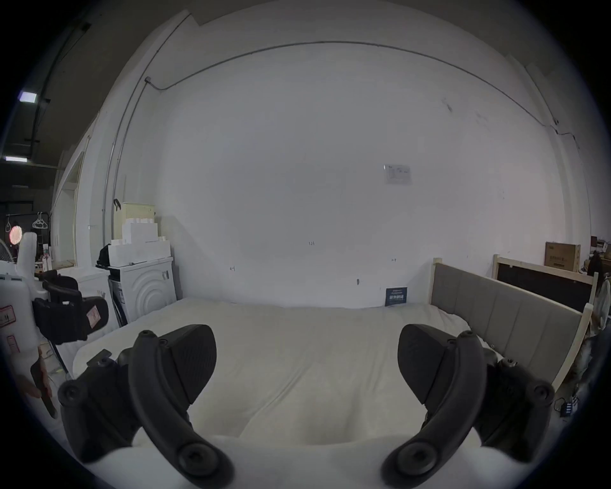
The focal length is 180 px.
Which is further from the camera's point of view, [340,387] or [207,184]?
[207,184]

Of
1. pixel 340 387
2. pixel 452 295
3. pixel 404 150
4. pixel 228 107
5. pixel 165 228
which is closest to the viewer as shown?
pixel 340 387

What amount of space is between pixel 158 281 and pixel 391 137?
2.20m

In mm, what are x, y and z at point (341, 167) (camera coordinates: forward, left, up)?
(1232, -263, 564)

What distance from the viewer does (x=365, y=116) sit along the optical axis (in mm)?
1171

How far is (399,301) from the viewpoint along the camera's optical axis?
4.040ft

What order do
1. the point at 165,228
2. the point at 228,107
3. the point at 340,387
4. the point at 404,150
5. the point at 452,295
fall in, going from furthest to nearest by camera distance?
the point at 165,228 → the point at 228,107 → the point at 404,150 → the point at 452,295 → the point at 340,387

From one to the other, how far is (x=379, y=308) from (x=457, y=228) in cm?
93.3

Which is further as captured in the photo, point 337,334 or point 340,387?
point 337,334

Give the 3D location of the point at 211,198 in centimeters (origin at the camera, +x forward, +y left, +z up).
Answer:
(137.3, 79.5, 38.9)

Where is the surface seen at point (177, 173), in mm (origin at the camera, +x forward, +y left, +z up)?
(1408, 1272, 707)

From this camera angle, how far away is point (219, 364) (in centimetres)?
58.1

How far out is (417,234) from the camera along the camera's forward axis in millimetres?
1194

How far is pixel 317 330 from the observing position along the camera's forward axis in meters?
0.91

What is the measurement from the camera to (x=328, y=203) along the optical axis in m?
1.26

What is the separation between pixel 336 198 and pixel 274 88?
48.14 inches

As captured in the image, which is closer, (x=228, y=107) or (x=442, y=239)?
(x=442, y=239)

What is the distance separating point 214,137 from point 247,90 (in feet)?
1.89

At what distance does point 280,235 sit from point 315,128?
887 mm

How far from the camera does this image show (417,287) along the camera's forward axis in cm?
121.0

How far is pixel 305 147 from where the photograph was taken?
4.114 ft

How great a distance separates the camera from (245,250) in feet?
4.45

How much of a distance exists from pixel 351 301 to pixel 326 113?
4.910 feet
